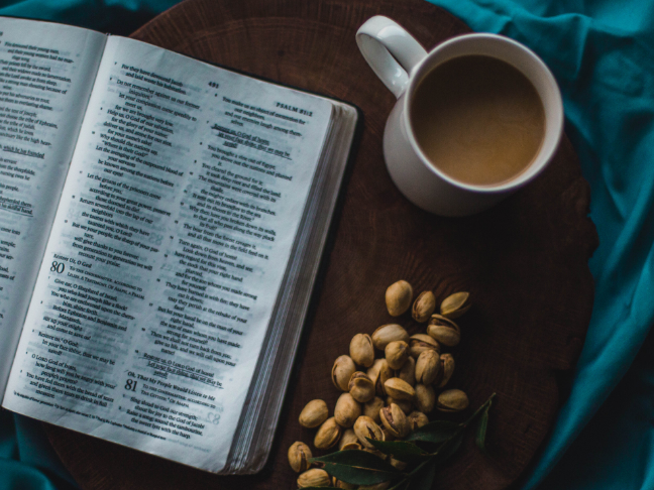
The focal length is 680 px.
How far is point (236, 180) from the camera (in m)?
0.389
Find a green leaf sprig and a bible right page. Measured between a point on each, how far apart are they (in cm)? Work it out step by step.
Green leaf sprig: at (375, 472), depth ≈ 36.1 cm
Bible right page: at (167, 252), depth ≈ 38.6 cm
Offset across the image ≈ 16.5 cm
Depth offset = 38.6 − 36.1 = 2.5 cm
Straight-line distance = √(offset across the image² + depth offset²) = √(16.5² + 2.5²) = 16.7 cm
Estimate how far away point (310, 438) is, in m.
0.387
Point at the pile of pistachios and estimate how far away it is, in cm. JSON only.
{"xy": [386, 424], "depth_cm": 37.3}
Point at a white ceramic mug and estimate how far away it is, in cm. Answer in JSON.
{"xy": [404, 85], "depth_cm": 35.6}
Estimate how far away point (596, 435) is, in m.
0.425
